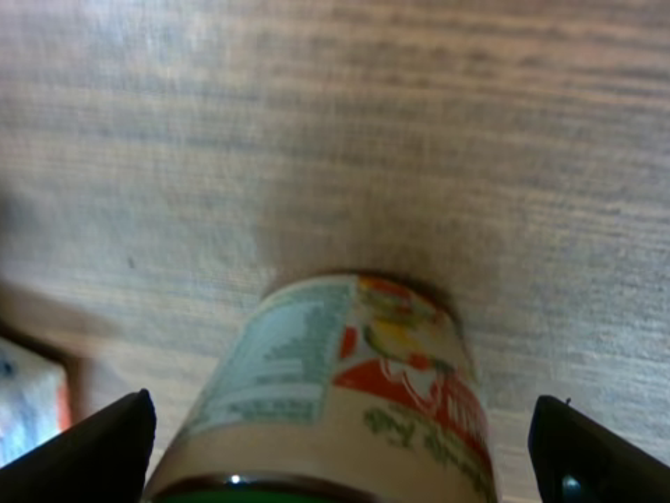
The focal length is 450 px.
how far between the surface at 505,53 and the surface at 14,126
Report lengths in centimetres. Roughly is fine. 12
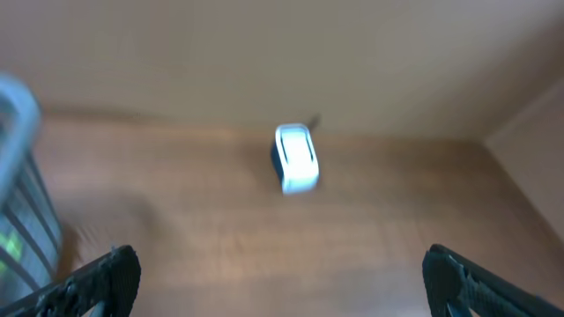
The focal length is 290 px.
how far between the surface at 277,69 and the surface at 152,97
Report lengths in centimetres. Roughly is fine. 29
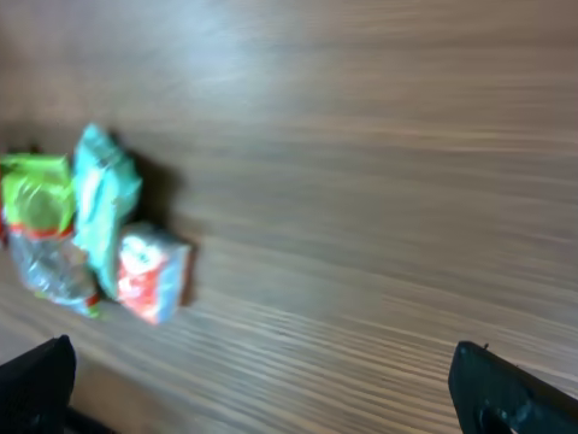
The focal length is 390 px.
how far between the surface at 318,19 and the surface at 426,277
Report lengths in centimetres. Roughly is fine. 17
